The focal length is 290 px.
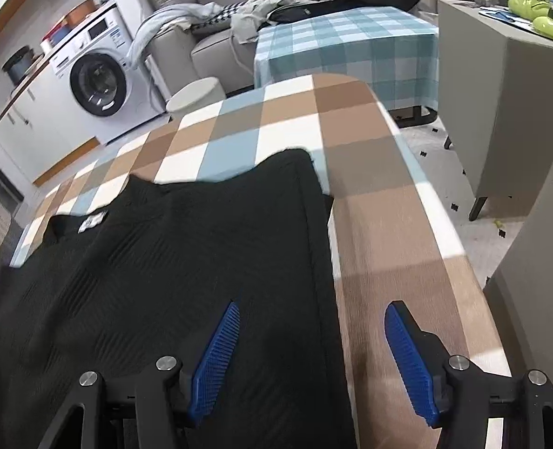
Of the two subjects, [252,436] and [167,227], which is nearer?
[252,436]

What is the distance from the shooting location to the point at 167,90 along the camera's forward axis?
4.684ft

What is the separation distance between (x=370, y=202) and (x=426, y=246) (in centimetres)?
5.4

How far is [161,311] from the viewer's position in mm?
182

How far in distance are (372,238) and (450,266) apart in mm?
56

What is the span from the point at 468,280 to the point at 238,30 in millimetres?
1412

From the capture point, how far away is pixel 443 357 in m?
0.068

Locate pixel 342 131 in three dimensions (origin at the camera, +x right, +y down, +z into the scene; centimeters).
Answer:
(6.3, -9.1, 26.0)

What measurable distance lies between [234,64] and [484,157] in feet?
4.109

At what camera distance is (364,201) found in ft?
0.663

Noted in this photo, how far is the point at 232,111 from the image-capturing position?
1.178 feet

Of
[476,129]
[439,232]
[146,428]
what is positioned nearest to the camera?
[146,428]

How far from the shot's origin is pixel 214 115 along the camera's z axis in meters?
0.368

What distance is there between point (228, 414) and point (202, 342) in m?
0.074

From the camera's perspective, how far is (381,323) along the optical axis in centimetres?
14.6

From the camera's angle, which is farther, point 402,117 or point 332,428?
point 402,117

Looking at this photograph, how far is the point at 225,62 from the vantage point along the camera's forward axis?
4.163ft

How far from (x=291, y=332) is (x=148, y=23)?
1.611 meters

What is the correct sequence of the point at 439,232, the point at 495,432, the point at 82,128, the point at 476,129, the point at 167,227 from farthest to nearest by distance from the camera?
the point at 82,128 > the point at 476,129 > the point at 167,227 > the point at 439,232 > the point at 495,432

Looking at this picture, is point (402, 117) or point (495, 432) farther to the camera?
point (402, 117)

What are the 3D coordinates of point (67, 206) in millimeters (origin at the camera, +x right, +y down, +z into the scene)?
(-357, -33, 384)

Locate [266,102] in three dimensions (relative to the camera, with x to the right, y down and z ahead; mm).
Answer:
(-15, -159, 345)

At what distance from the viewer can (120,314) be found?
189 mm
